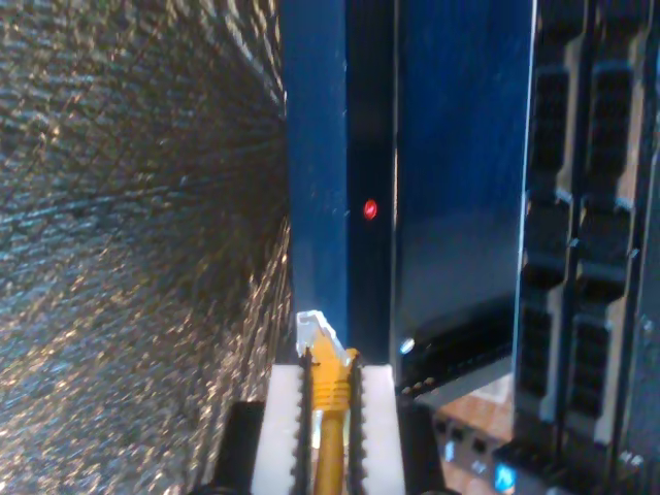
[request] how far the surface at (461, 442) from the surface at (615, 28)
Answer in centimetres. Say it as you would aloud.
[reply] Twenty-four centimetres
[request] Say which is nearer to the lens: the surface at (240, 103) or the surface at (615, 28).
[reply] The surface at (615, 28)
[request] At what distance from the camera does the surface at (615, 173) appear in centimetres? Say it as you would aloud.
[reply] Twenty-seven centimetres
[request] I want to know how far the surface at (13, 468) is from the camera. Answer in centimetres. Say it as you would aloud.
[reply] Twenty-seven centimetres
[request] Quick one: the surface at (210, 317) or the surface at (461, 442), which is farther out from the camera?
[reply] The surface at (461, 442)
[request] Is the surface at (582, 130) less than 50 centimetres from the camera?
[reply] Yes
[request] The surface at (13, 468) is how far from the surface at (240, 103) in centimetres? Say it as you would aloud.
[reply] Nineteen centimetres
